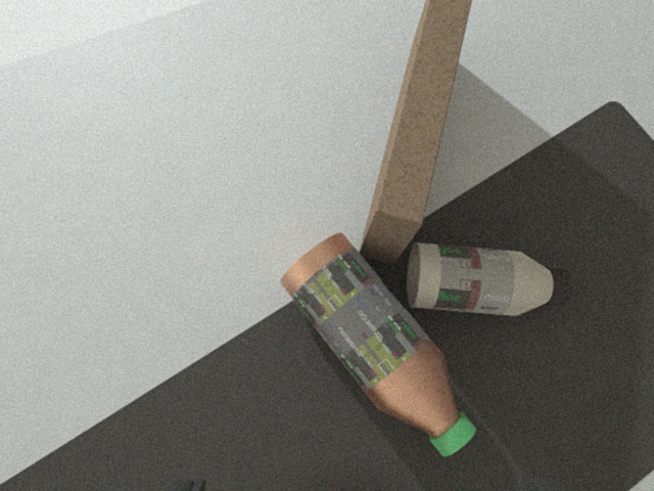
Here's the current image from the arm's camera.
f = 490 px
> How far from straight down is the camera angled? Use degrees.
approximately 16°
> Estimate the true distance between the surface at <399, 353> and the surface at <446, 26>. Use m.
approximately 0.227 m
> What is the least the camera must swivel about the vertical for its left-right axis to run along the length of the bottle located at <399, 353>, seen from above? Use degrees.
approximately 52°
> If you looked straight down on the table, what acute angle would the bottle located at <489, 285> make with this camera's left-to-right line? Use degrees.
approximately 4°
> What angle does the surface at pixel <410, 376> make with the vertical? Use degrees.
approximately 84°
